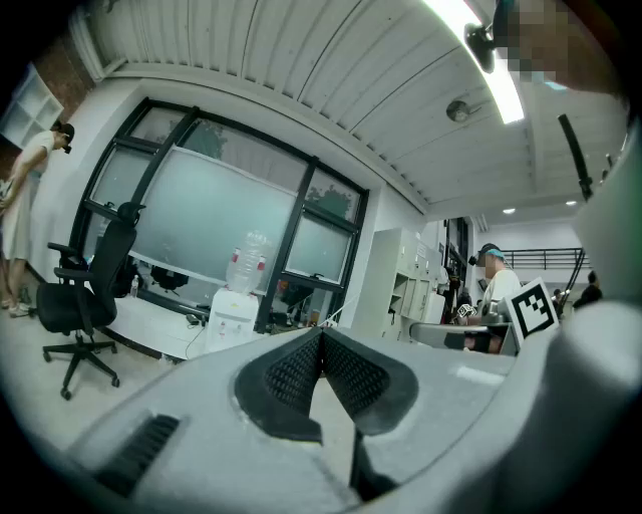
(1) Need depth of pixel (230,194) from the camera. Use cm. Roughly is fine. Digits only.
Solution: 143
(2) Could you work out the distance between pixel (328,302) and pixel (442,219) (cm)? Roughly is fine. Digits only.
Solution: 247
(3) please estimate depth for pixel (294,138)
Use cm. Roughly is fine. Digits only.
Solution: 158
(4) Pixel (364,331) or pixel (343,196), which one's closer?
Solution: pixel (364,331)
